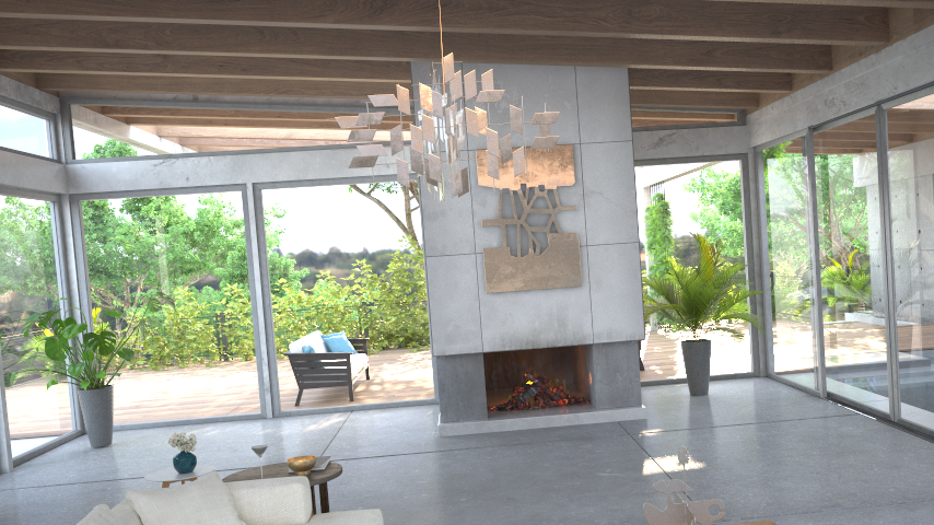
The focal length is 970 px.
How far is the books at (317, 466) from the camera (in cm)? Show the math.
Edges: (288, 470), (331, 459)
True size: about 28.1 cm
Size in the image = sqrt((331 - 288)^2 + (470 - 459)^2) = 44 px
Distance = focal length * true size / size in the image = 970 * 28.1 / 44 = 619.5 cm
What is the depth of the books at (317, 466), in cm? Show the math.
Edges: (291, 458), (330, 456)
True size: about 24.9 cm
Size in the image = sqrt((330 - 291)^2 + (458 - 456)^2) = 39 px
Distance = focal length * true size / size in the image = 970 * 24.9 / 39 = 619.3 cm
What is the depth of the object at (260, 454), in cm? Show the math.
Edges: (253, 445), (263, 477)
True size: about 19.9 cm
Size in the image = sqrt((263 - 253)^2 + (477 - 445)^2) = 34 px
Distance = focal length * true size / size in the image = 970 * 19.9 / 34 = 567.7 cm
